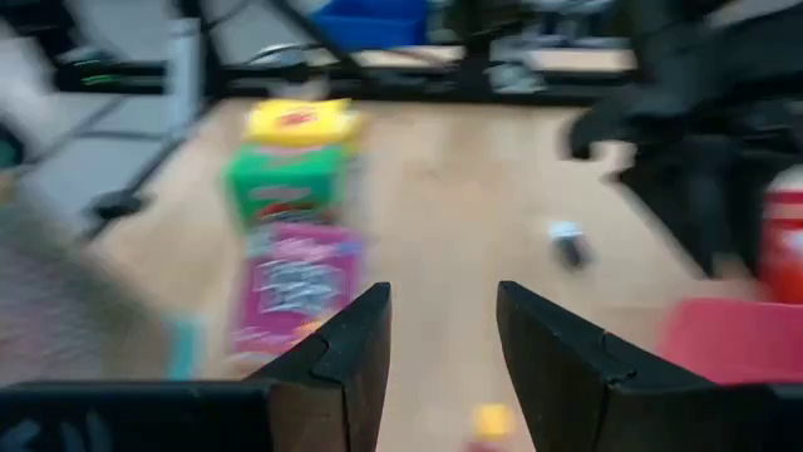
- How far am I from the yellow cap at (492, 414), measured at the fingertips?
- approx. 12.7 centimetres
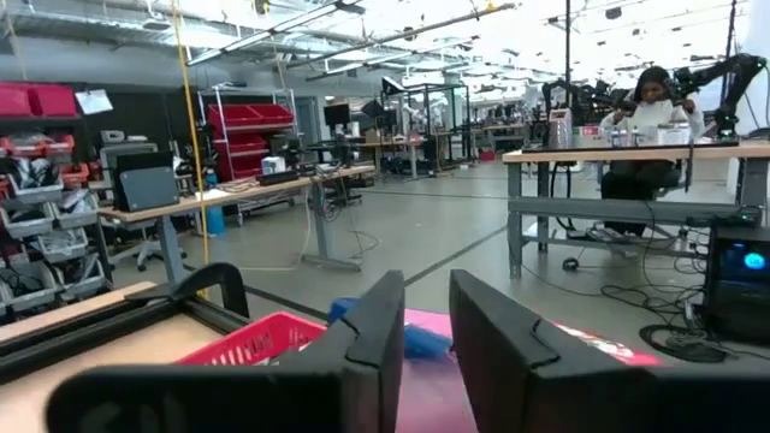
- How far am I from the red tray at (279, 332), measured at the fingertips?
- approx. 27.1 centimetres
